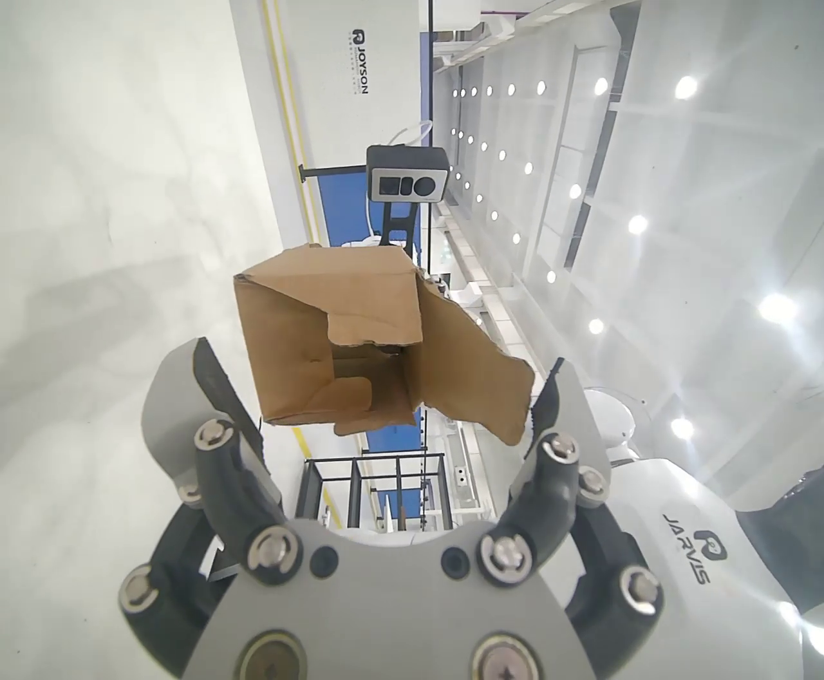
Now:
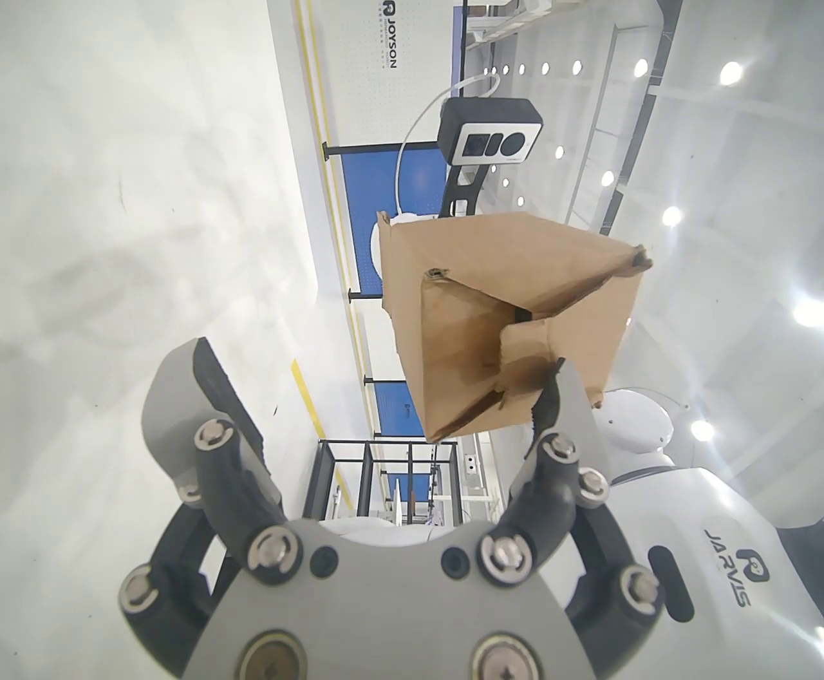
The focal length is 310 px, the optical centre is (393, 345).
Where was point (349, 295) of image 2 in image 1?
hidden
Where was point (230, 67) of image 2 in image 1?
[205, 108]
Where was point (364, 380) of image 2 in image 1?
hidden
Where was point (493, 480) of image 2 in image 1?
[484, 491]
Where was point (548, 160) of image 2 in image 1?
[518, 175]
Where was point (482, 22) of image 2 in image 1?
[449, 47]
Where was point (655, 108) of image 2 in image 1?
[616, 123]
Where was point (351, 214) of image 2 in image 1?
[329, 232]
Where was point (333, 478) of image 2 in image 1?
[321, 499]
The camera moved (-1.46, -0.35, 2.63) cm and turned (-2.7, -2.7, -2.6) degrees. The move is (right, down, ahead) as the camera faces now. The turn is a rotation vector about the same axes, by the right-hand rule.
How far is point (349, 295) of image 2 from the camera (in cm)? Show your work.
Match in image 1: hidden, so can't triangulate
Estimated depth ≈ 360.4 cm
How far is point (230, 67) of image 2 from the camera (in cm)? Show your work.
Match in image 1: (205, 108)
Lens distortion: too large to triangulate
Estimated depth ≈ 28.9 cm
